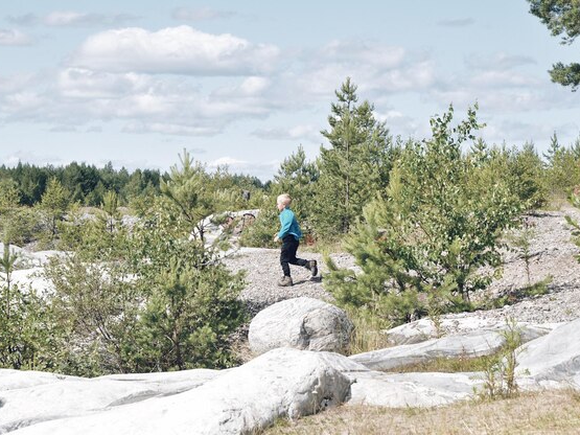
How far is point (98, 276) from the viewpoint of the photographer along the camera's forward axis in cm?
1280

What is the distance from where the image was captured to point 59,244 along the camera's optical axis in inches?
1314

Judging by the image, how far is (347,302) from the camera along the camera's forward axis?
48.7ft

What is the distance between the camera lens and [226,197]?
13962 mm

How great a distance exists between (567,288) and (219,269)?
6.92 meters

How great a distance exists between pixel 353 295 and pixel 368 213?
1.57 metres

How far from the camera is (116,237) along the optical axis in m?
15.1

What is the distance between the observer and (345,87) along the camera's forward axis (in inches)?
1272

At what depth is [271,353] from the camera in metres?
7.96

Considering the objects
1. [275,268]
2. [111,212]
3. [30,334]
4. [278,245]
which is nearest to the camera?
[30,334]

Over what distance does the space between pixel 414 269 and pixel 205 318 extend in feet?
13.0

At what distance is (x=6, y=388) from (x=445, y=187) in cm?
870

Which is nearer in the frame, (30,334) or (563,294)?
(30,334)

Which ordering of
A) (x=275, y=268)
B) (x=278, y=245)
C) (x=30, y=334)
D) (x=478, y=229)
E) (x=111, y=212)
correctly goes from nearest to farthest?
(x=30, y=334)
(x=478, y=229)
(x=275, y=268)
(x=111, y=212)
(x=278, y=245)

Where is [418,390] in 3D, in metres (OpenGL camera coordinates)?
(1.31, -1.76, -8.05)

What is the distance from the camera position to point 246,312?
16504 mm

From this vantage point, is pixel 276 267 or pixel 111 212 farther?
pixel 111 212

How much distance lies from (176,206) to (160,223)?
41 centimetres

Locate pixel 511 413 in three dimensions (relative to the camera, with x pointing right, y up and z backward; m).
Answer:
(1.93, -1.70, -6.89)

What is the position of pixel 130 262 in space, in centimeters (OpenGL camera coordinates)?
(-275, -78, -1354)

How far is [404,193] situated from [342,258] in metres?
9.73

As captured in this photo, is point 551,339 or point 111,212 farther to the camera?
point 111,212

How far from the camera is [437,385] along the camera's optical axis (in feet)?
27.9
